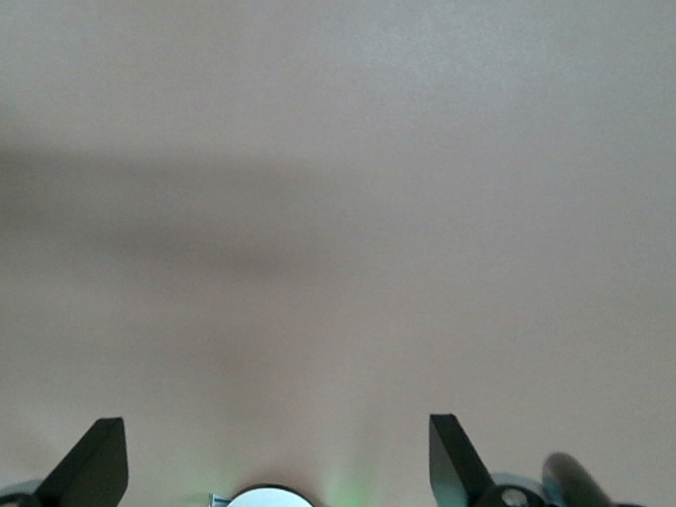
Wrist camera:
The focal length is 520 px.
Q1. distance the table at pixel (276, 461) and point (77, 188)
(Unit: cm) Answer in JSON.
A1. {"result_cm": 44.9}

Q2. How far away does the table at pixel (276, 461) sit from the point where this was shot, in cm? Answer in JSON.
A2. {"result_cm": 72.0}

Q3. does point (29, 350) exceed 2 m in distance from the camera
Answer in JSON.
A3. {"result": false}

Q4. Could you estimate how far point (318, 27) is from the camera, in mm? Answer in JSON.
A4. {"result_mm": 552}

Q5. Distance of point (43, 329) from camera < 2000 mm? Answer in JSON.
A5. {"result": true}

